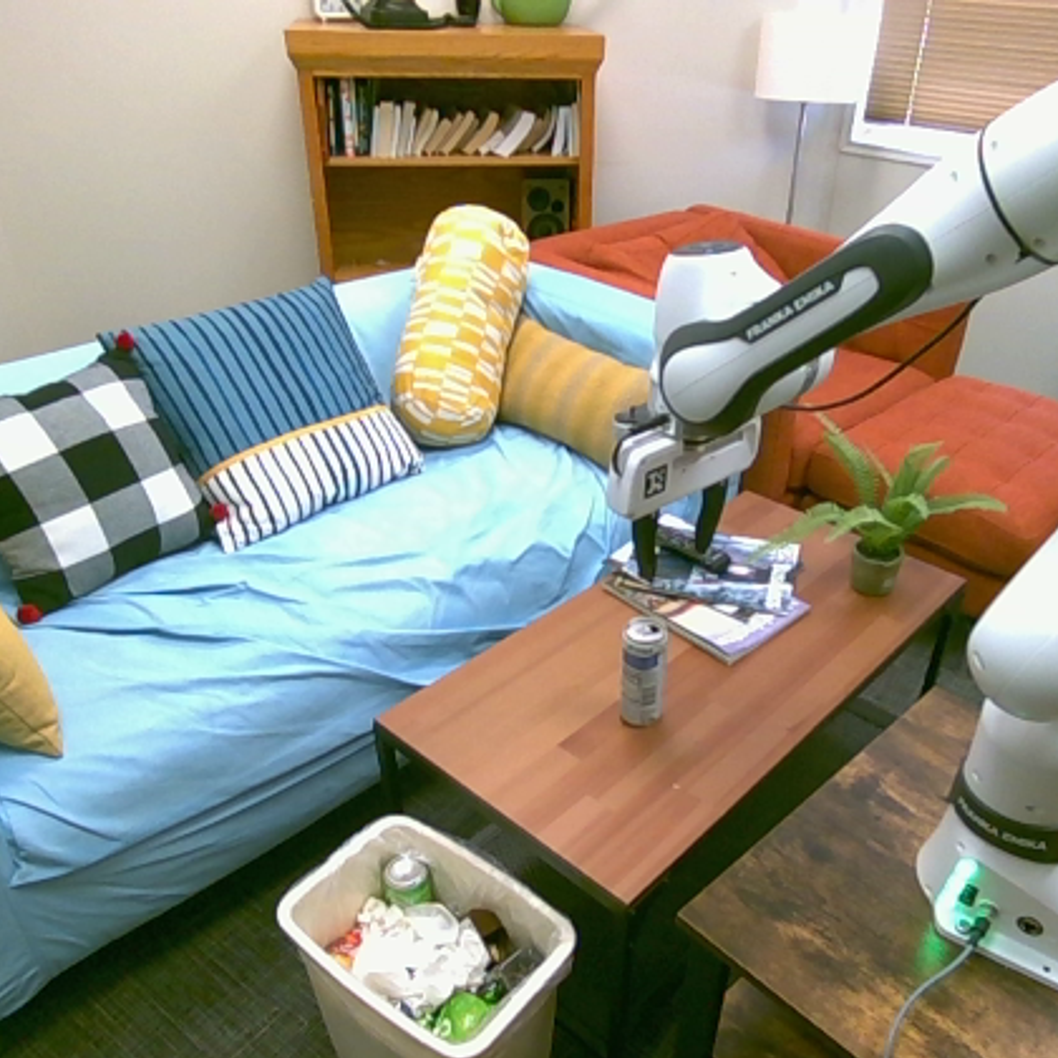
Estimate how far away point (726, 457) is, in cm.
106.7
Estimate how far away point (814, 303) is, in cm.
75.5
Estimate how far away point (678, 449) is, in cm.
100.6
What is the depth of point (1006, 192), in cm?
67.1
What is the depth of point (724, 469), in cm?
107.4
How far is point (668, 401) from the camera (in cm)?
86.2
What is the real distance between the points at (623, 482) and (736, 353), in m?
0.213
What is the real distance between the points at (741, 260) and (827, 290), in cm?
18.1
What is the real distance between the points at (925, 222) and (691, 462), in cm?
36.8
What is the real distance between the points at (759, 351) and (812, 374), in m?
0.117
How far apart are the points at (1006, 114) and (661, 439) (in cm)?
41.3
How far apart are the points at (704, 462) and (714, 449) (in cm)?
1.9
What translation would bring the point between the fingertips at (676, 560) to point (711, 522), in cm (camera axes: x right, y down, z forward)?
3.8, -4.2, -0.8
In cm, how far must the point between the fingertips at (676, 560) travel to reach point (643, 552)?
6.1
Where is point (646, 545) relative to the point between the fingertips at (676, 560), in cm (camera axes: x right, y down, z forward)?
-3.8, -1.3, -5.8
